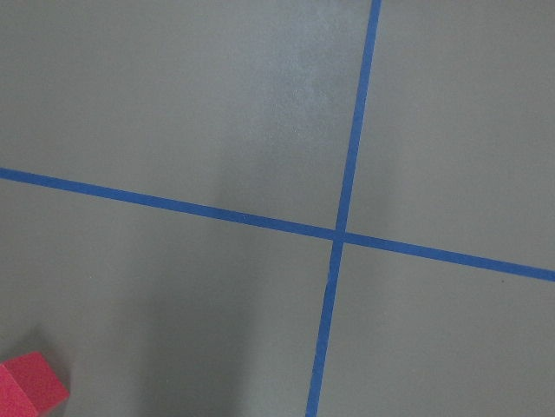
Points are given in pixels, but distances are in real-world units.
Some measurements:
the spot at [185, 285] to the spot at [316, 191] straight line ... 15.2 centimetres
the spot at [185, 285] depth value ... 37.2 centimetres
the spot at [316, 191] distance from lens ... 38.9 centimetres
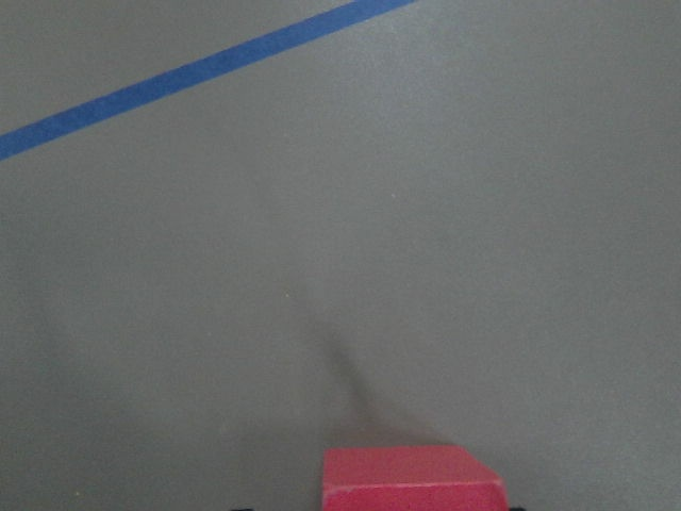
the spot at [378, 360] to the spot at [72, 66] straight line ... 17.5 centimetres
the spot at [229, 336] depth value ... 19.1 centimetres
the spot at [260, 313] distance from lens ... 19.3 centimetres
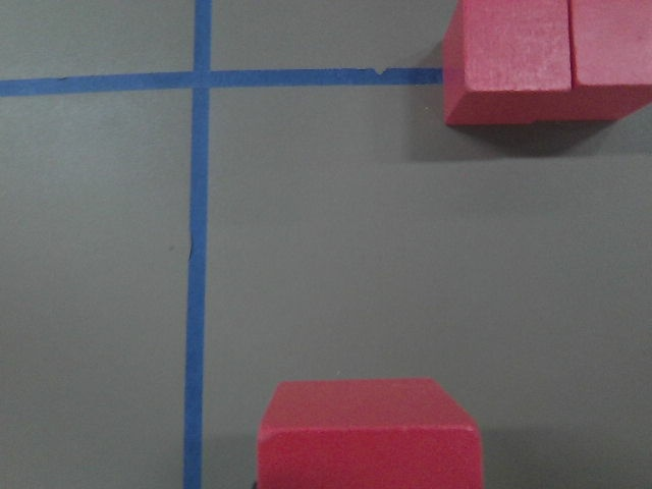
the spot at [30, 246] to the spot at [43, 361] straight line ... 6.6 centimetres
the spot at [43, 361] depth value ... 26.7 centimetres
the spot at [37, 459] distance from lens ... 26.4 centimetres
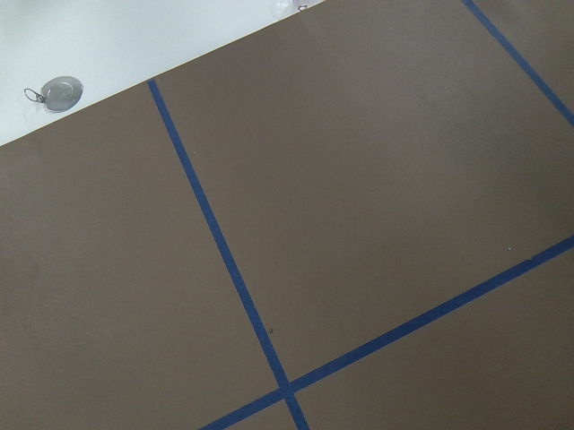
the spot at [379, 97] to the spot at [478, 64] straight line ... 12.3 centimetres
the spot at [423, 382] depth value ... 38.3 centimetres
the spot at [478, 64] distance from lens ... 48.8 centimetres
